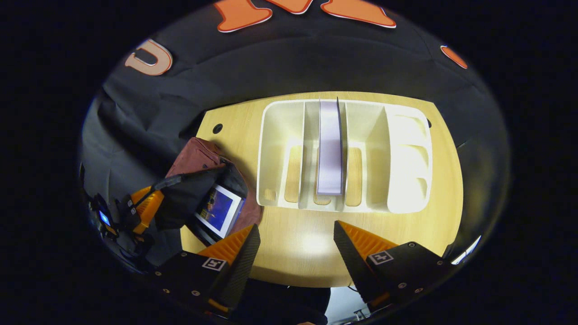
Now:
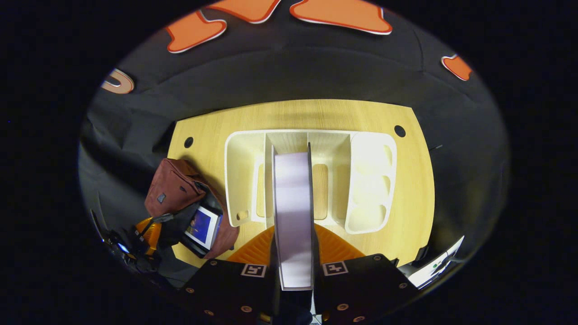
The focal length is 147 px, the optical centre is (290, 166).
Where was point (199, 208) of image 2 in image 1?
[219, 188]
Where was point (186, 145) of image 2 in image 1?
[214, 131]
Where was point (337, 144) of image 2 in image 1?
[370, 125]
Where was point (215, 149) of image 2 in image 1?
[245, 134]
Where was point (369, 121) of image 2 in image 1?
hidden
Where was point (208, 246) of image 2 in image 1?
[223, 234]
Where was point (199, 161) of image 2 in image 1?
[227, 145]
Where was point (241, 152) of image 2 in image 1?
[276, 128]
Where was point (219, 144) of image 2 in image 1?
[249, 130]
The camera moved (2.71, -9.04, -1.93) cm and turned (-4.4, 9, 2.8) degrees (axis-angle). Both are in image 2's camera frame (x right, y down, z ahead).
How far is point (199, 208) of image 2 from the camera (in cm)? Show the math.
Match in image 1: (219, 188)
Lens distortion: too large to triangulate
Depth by eye: about 38.9 cm
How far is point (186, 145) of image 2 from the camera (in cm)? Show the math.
Match in image 1: (214, 131)
Lens distortion: too large to triangulate
Depth by eye: about 50.3 cm
